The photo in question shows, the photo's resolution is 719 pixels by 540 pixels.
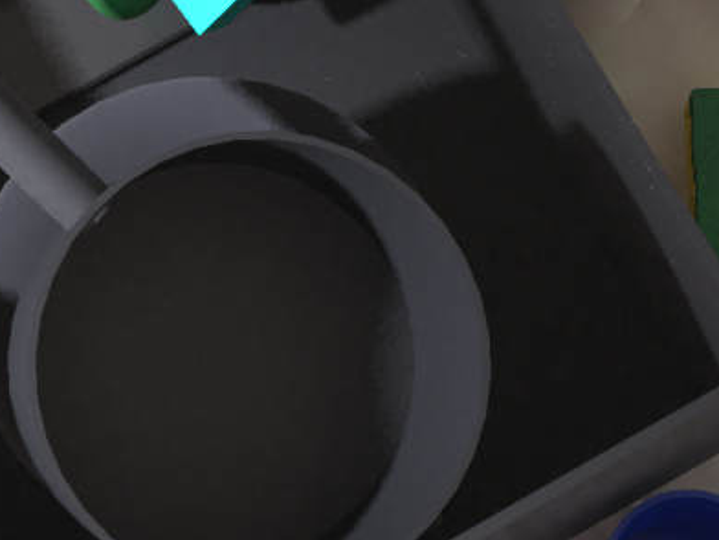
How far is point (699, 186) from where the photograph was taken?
1116mm

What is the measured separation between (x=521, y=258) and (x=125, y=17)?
20.1 centimetres

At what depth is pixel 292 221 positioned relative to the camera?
1031 mm

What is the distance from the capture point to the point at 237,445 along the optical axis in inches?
40.30

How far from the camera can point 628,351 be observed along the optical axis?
1.126 metres

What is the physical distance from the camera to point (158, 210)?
101.9 centimetres

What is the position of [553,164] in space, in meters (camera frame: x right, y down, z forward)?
(0.085, -0.046, 1.140)

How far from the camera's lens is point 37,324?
916 millimetres

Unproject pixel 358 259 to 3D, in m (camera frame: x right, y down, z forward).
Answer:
(0.000, -0.004, 1.037)

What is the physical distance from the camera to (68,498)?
0.917 m

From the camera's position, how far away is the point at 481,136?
1151 millimetres

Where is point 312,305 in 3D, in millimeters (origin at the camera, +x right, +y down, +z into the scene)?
(-19, 14, 1032)

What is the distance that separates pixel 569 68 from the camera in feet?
3.309
